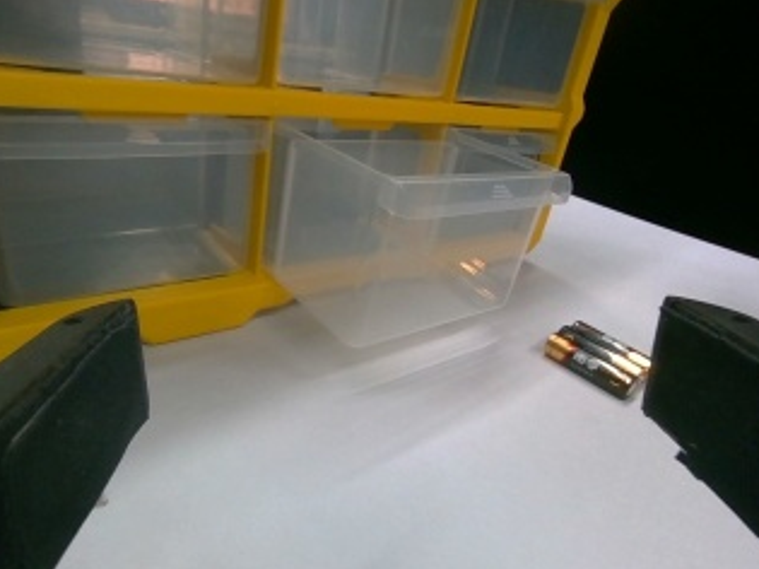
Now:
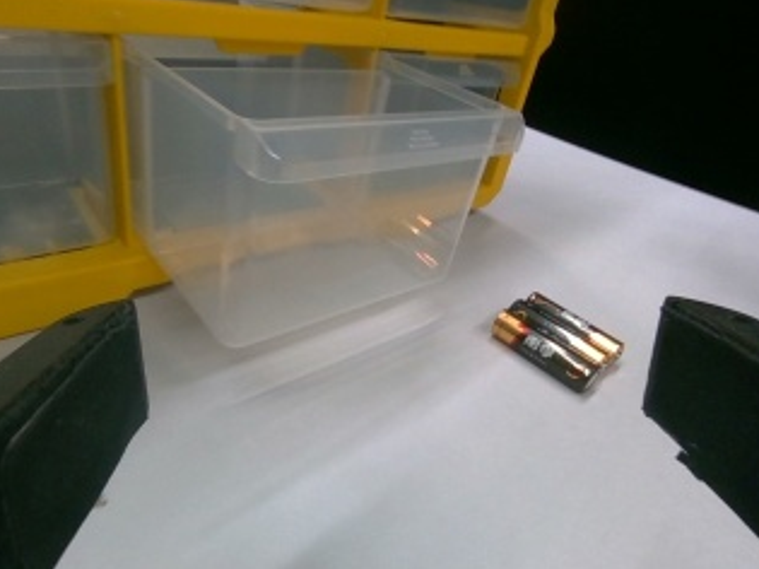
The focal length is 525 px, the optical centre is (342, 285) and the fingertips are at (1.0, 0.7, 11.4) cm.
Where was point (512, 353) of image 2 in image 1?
[562, 368]
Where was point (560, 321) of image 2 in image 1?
[602, 343]
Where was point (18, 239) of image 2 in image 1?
[172, 267]
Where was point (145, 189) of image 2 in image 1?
[280, 230]
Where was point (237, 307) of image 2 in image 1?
[361, 316]
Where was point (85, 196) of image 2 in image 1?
[215, 237]
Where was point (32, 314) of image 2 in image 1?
[182, 326]
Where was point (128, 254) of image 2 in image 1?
[257, 280]
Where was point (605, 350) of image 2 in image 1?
[642, 365]
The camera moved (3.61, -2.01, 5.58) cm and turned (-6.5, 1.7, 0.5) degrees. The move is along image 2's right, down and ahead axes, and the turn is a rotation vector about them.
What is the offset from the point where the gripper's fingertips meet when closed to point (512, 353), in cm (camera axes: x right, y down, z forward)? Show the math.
Same point in image 1: (562, 368)
Lens distortion: small
Without the rotation = (562, 368) rotated by (6.5, -1.7, -0.5) degrees = (542, 305)
Disparity in y = 305 − 353 = -48 px
Pixels from centre = 305 − 285 = 20 px
Depth = (focal length × move down − pixels from centre × move ahead) ÷ disparity = (525 × (-2.01) − 20 × 5.58) ÷ (-48) = (-1055.25 − 111.6) ÷ (-48) = -1166.85 ÷ (-48) = 24.3 cm
Right of the camera = (x − centre x) × depth ÷ focal length = (512 − 342) × 24.3 ÷ 525 = 7.9 cm
Down from the camera = (y − centre y) × depth ÷ focal length = (353 − 285) × 24.3 ÷ 525 = 3.1 cm
Offset = (right, down, depth) − fingertips = (7.9, 3.1, 24.3) − (1.0, 0.7, 11.4) = (6.9, 2.4, 12.9) cm
Between the fingers? no
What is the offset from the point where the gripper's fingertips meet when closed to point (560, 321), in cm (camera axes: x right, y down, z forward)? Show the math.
Same point in image 1: (602, 343)
Lens distortion: small
Without the rotation = (602, 343) rotated by (6.5, -1.7, -0.5) degrees = (582, 281)
Disparity in y = 281 − 321 = -40 px
Pixels from centre = 281 − 285 = -4 px
Depth = (focal length × move down − pixels from centre × move ahead) ÷ disparity = (525 × (-2.01) − (-4) × 5.58) ÷ (-40) = (-1055.25 − (-22.32)) ÷ (-40) = -1032.93 ÷ (-40) = 25.8 cm
Right of the camera = (x − centre x) × depth ÷ focal length = (560 − 342) × 25.8 ÷ 525 = 10.7 cm
Down from the camera = (y − centre y) × depth ÷ focal length = (321 − 285) × 25.8 ÷ 525 = 1.8 cm
Offset = (right, down, depth) − fingertips = (10.7, 1.8, 25.8) − (1.0, 0.7, 11.4) = (9.7, 1.1, 14.4) cm
Between the fingers? no
